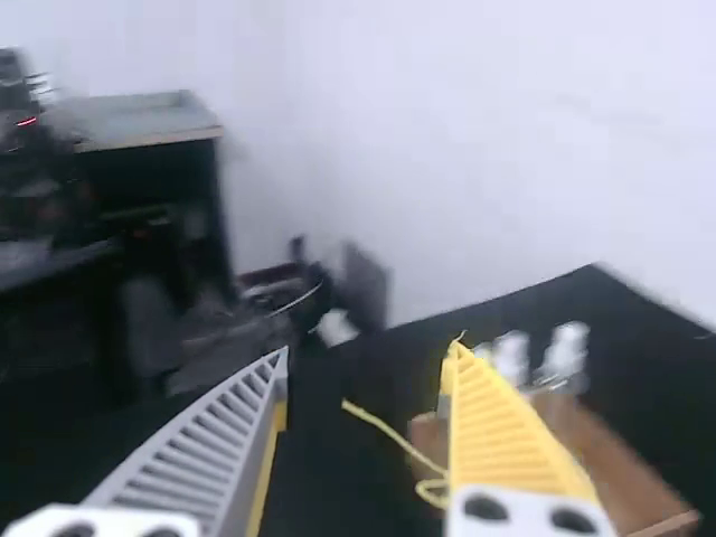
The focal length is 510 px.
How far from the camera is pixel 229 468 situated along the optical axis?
0.09m

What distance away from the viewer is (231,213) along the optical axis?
1.74 metres

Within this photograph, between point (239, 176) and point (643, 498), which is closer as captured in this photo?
point (643, 498)

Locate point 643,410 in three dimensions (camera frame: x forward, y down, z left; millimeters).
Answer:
(579, 169, -336)

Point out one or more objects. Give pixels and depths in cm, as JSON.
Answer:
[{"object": "box", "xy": [611, 460], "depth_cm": 47.5}]

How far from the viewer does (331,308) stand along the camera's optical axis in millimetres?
1555

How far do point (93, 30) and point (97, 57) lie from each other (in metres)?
0.07

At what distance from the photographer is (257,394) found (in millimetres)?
108

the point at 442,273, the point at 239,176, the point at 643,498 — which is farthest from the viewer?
the point at 239,176

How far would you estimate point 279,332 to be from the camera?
1505 millimetres

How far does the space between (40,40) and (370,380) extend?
4.567ft

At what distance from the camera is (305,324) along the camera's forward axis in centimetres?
149.4

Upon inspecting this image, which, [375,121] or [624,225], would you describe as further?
[375,121]

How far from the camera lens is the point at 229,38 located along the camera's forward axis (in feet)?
4.99

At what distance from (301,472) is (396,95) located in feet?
2.73

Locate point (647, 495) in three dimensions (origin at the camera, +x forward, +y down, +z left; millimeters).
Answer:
(434, 199, -256)

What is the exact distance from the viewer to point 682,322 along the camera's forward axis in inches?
28.08

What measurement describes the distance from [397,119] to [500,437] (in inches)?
42.35
